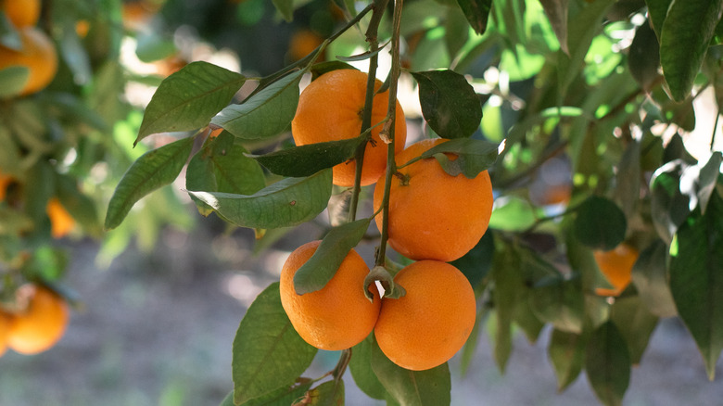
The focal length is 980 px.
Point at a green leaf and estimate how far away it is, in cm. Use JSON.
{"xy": [273, 203], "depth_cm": 58.0}
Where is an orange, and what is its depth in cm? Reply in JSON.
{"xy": [434, 208], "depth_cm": 59.7}
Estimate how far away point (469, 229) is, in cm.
60.6
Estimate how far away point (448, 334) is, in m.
0.588
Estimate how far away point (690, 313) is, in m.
0.694
